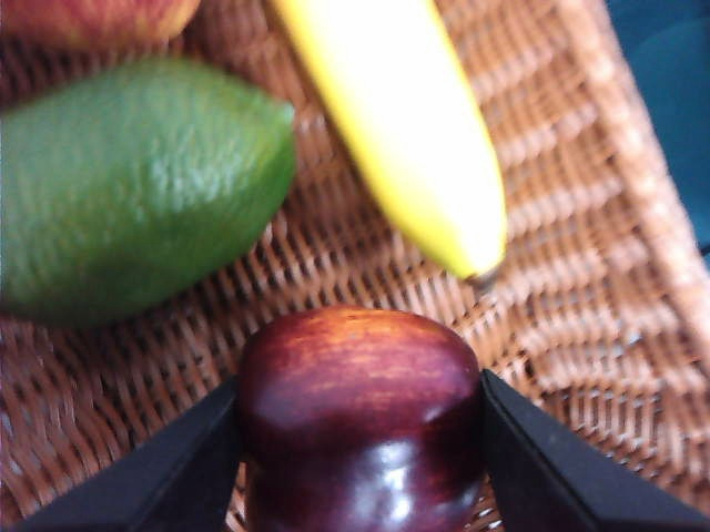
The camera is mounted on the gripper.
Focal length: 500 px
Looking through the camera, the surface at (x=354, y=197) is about 16.5 cm away.
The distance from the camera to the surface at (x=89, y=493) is 7.5 cm.
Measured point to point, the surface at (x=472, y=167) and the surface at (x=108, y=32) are 9.3 cm apart.
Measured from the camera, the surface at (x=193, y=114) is 10.6 cm away.
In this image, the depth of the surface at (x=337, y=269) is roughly 16.6 cm.
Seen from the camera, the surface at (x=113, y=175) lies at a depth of 10.1 cm.
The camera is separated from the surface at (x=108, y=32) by 11.6 cm.
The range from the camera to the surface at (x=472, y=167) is 13.4 cm.
